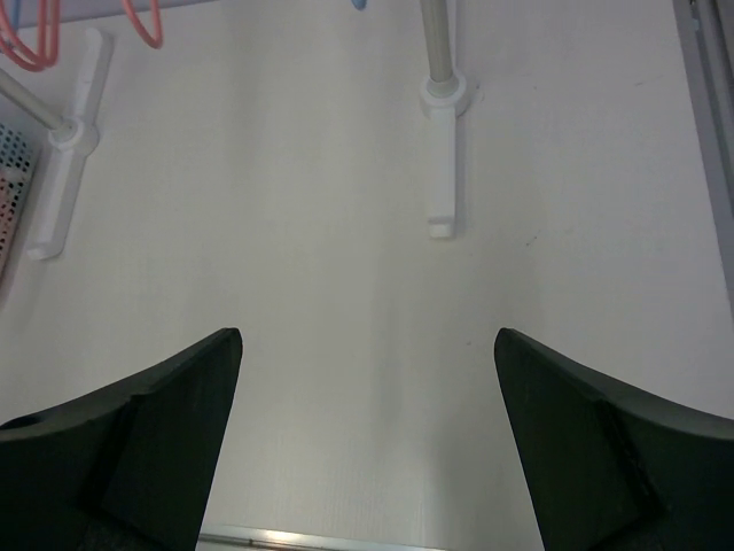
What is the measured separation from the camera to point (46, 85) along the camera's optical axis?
686 millimetres

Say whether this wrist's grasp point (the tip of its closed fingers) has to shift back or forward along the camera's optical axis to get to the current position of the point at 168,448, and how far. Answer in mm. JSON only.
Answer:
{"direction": "back", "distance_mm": 53}

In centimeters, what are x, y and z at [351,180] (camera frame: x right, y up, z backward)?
(-2.3, 11.7, -52.9)

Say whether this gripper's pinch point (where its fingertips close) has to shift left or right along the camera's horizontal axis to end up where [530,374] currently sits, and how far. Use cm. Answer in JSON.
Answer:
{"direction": "right", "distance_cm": 4.4}

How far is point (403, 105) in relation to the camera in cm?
54.8

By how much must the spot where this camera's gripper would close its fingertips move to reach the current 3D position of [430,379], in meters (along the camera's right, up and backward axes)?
(0.060, -0.078, -0.294)

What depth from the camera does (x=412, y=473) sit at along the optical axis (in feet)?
1.38

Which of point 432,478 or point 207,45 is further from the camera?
point 207,45

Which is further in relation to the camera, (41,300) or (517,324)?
(41,300)

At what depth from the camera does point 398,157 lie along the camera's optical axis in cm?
52.6

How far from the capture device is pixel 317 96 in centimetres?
57.7

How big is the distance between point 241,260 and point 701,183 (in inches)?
19.59

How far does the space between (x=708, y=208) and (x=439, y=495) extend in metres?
0.38

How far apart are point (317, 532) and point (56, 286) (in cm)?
44.3

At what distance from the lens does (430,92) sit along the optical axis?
511 millimetres

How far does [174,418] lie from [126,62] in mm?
745

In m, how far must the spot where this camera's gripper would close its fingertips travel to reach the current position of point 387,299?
0.33

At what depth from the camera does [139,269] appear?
0.55 meters

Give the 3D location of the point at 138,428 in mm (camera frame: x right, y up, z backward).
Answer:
(-44, -28, -84)

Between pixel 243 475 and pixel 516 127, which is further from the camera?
pixel 516 127

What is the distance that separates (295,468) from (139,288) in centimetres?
28.8

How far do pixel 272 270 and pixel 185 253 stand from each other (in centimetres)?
11.9

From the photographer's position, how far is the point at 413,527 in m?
0.41

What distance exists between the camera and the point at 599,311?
431 millimetres

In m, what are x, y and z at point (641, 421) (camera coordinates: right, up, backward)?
(0.044, -0.023, -0.073)

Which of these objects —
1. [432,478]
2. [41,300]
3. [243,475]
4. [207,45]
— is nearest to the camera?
[432,478]

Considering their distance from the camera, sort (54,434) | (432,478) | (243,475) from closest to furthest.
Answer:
1. (54,434)
2. (432,478)
3. (243,475)
